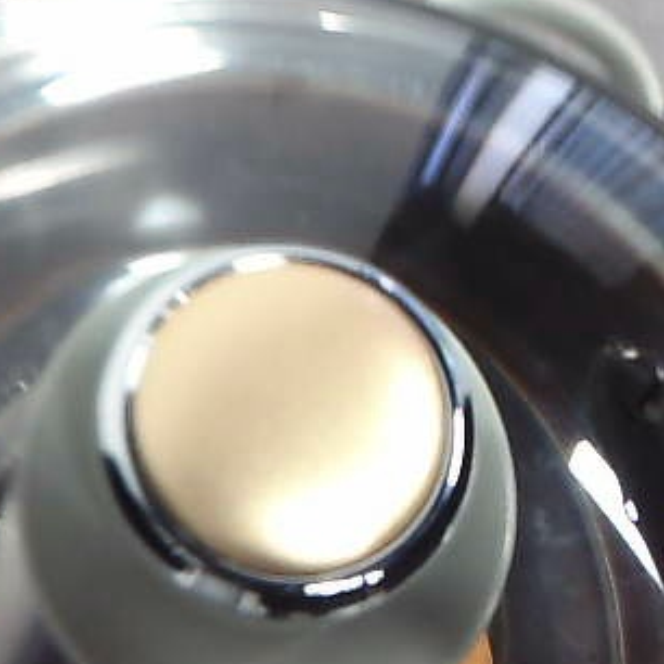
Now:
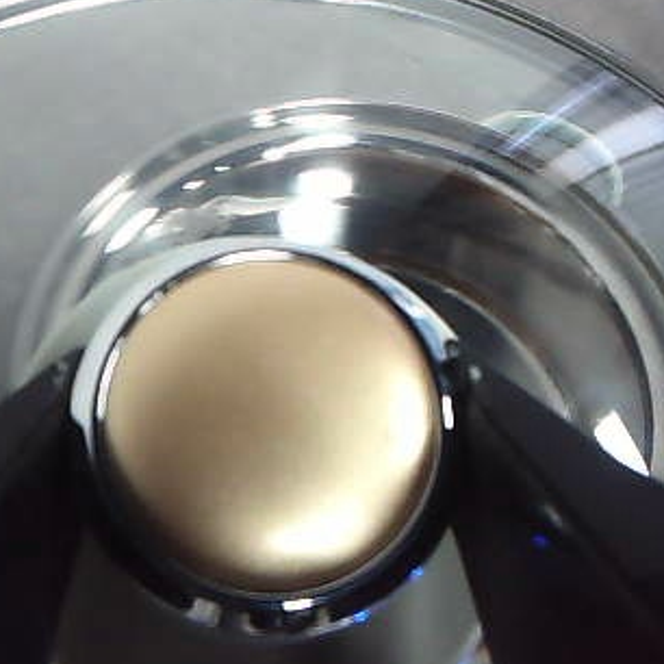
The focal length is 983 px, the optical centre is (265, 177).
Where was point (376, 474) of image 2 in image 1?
moved
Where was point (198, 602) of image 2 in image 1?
moved
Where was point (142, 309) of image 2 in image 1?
moved
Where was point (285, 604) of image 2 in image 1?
moved
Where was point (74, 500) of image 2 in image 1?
on the gripper
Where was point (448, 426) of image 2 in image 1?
moved
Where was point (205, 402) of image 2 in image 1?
moved
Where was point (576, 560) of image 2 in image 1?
on the gripper
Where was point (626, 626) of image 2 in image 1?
on the gripper
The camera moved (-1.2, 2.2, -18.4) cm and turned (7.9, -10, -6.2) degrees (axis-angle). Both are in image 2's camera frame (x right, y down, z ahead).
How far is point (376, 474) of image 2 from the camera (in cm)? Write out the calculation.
Same point in image 1: it moved, so can't triangulate
Depth by eye ≈ 10.3 cm
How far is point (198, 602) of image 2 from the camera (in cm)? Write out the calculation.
Same point in image 1: it moved, so can't triangulate
Depth by eye ≈ 9.8 cm
